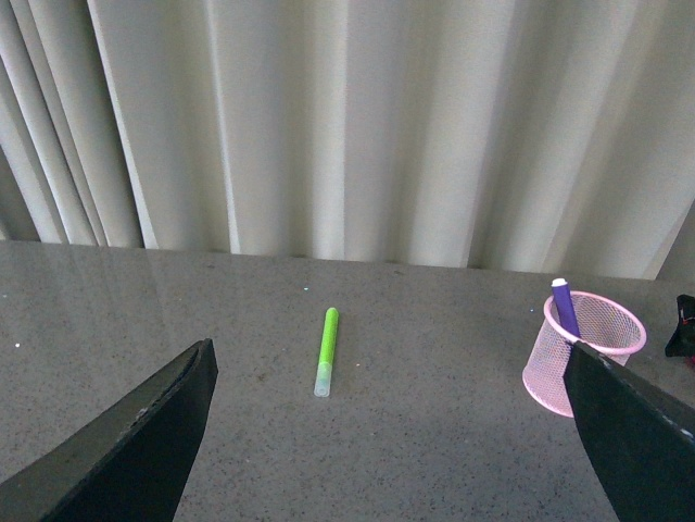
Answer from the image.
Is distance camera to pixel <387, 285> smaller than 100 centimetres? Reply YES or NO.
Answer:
YES
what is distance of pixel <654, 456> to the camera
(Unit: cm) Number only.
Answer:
7.5
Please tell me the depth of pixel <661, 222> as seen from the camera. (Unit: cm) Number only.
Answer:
61.5
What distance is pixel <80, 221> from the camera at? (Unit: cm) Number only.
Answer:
67.1
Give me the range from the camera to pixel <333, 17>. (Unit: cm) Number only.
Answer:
50.2
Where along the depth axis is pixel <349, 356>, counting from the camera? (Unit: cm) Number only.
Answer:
49.2
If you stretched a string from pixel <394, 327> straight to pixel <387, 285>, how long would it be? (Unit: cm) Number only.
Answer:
9.7
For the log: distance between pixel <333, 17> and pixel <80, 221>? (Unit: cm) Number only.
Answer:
48.7
